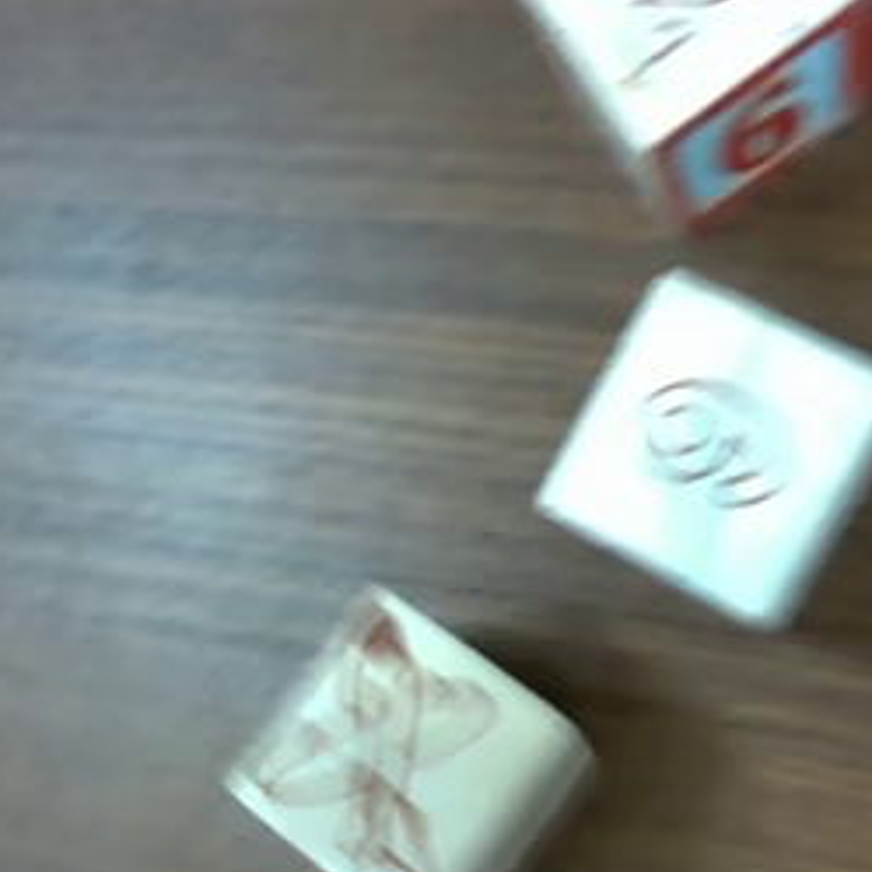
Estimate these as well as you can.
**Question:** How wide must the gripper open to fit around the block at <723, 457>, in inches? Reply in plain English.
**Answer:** That'd be about 1.2 in.

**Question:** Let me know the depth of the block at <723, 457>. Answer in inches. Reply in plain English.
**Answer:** I'd estimate 4.9 in.

